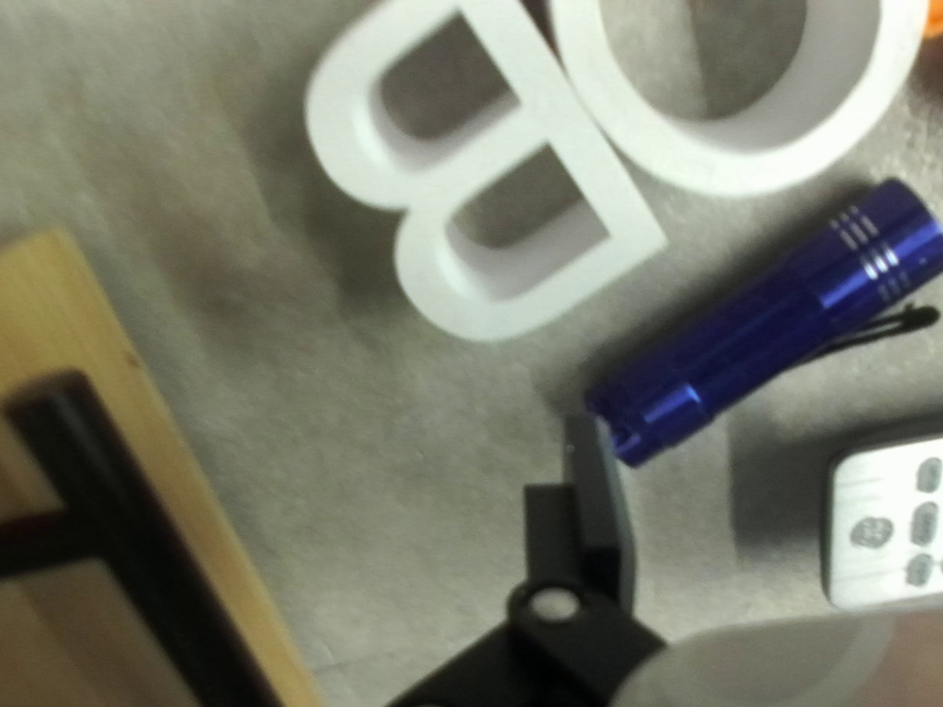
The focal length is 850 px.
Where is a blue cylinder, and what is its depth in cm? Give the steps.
Pixel: (882, 251)
Endpoints: (744, 289), (795, 363)
Apparent span = √((795 - 744)² + (363 - 289)²) = 90 px
Actual span ≈ 2.1 cm
Depth = focal length · actual span / apparent span = 850 · 2.1 / 90 = 19.8 cm
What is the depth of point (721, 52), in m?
0.18
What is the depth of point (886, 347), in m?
0.22
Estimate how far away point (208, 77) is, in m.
0.18
